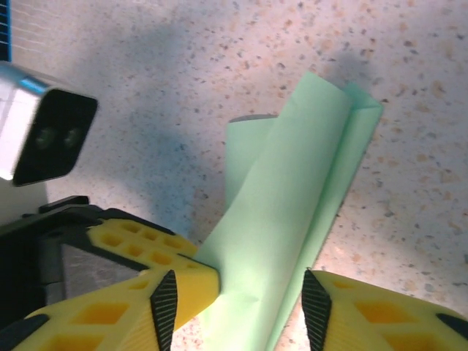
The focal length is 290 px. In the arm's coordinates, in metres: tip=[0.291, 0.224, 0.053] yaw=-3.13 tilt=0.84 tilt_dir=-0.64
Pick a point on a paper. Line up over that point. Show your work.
Paper: pixel (291, 164)
Spot straight below the gripper: (309, 255)
Offset right in the image ≈ -0.002 m
Offset up in the image ≈ 0.041 m
Image right, in the arm's axes = (cos(yaw), sin(yaw)) = (cos(-3.13), sin(-3.13)) = (-1.000, -0.012)
Image up, in the arm's axes = (-sin(yaw), cos(yaw)) = (0.012, -1.000)
Move = offset right × image right + offset up × image up = -0.002 × (-1.000, -0.012) + 0.041 × (0.012, -1.000) = (0.002, -0.041) m
Goal = tip + move = (0.291, 0.224) + (0.002, -0.041) = (0.293, 0.183) m
Distance to move = √(0.002² + (-0.041)²) = 0.041 m
Lined up already (within 0.02 m)? 0.041 ≥ 0.02, so no
